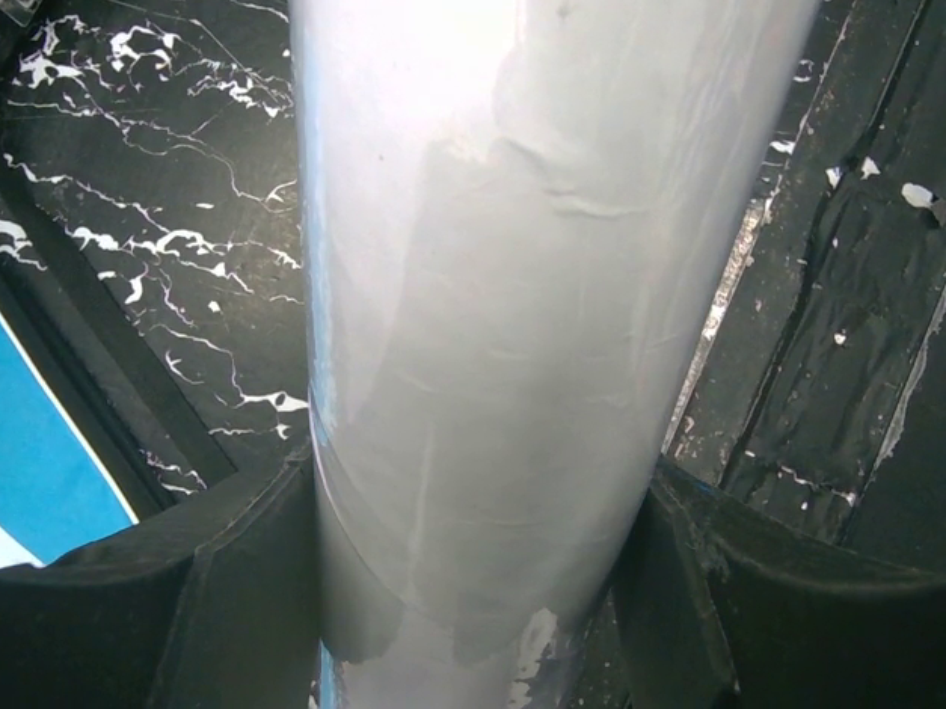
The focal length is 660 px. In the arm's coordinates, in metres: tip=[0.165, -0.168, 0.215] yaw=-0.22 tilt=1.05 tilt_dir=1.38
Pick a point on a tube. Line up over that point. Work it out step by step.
Tube: at (536, 119)
Where the gripper would land: (468, 430)
Offset right in the picture ≈ 0.013 m
Offset up in the picture ≈ 0.024 m
Picture right, in the arm's axes = (cos(yaw), sin(yaw)) = (cos(-0.22), sin(-0.22)) = (0.976, -0.218)
Picture up, in the arm's axes = (-sin(yaw), cos(yaw)) = (0.218, 0.976)
Move = offset right × picture right + offset up × picture up = 0.013 × (0.976, -0.218) + 0.024 × (0.218, 0.976) = (0.018, 0.021) m
Goal = tip + move = (0.165, -0.168) + (0.018, 0.021) = (0.183, -0.147) m
Distance to move = √(0.018² + 0.021²) = 0.028 m
Lined up already (within 0.02 m)? 0.028 ≥ 0.02, so no
